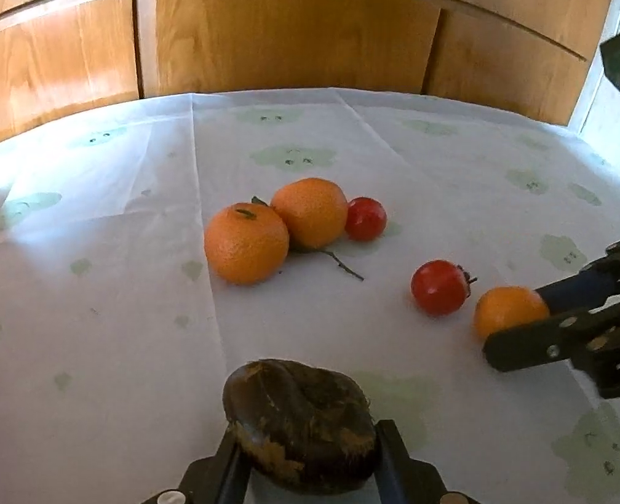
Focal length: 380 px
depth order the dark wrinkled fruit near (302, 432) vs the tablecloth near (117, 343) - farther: tablecloth
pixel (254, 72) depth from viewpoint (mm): 427
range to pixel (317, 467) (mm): 84
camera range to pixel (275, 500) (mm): 102
